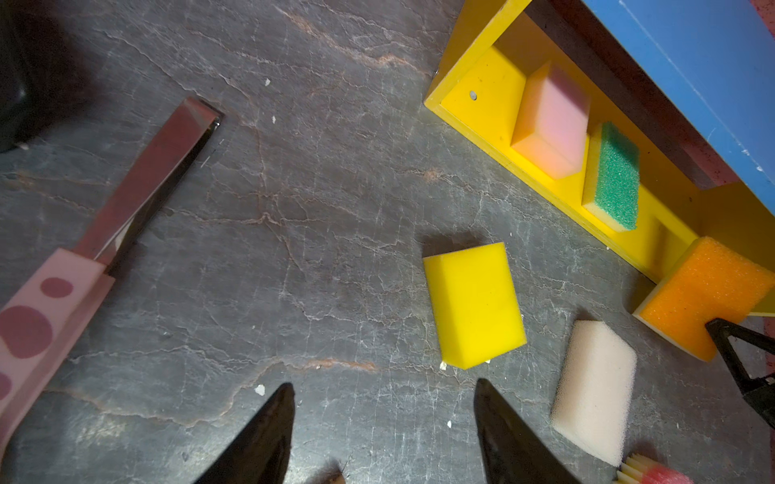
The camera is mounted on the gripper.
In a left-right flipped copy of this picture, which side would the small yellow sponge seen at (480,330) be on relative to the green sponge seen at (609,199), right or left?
Right.

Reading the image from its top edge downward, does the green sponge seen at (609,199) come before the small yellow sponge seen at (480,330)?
Yes.

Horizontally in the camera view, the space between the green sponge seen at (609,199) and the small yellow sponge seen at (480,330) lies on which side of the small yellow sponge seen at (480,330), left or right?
Right.

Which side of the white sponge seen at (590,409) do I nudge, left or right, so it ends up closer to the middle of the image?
Right.

